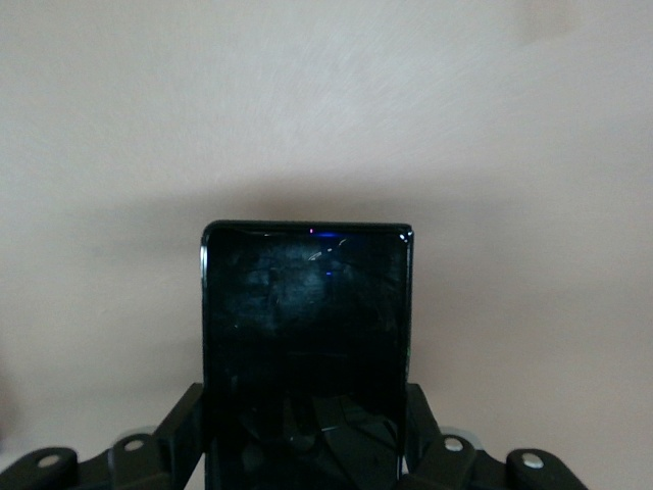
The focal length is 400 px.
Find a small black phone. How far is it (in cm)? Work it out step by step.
Location: (307, 300)
Edges: (204, 355), (408, 355)
Apparent span = 408 - 204 = 204 px
Real span ≈ 6.8 cm
Depth = focal length * real span / apparent span = 400 * 6.8 / 204 = 13.3 cm
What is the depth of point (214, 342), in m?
0.131
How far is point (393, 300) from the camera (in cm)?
13.0
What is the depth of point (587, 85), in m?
0.177
